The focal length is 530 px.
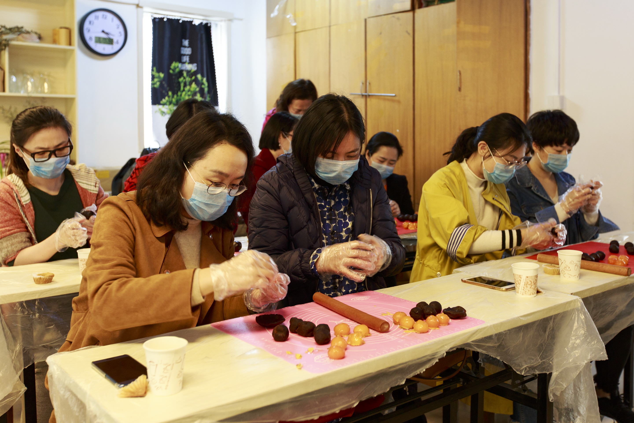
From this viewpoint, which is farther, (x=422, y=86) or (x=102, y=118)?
(x=102, y=118)

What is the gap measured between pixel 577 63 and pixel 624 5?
0.42 m

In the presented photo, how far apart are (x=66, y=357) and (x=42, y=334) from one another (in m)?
0.91

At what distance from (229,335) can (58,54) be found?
4770 millimetres

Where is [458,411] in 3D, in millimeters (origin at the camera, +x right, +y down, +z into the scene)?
(606, 857, 2277)

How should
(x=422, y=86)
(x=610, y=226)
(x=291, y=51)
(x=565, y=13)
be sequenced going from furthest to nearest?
(x=291, y=51) > (x=422, y=86) > (x=565, y=13) > (x=610, y=226)

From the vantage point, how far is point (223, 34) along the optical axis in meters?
6.39

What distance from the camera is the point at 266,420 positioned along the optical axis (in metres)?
1.06

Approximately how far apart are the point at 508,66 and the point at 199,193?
304 cm

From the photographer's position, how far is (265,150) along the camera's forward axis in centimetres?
321

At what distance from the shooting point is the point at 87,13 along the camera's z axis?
521 cm

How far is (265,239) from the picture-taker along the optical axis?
1.79 metres

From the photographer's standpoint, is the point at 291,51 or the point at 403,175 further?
the point at 291,51

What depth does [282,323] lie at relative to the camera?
1406 mm

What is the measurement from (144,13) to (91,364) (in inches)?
216

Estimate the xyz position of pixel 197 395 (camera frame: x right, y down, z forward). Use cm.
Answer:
(-22, 34, 98)

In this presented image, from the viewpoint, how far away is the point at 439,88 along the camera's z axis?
4.21 m

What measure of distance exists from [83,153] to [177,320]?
15.6ft

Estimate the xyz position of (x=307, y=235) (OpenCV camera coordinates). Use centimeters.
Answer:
(-3, 8, 182)

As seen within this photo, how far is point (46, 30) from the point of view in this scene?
198 inches

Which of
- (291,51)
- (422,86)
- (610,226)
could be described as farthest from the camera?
(291,51)

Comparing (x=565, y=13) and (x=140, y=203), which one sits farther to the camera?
(x=565, y=13)

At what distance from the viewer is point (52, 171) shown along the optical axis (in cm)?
229
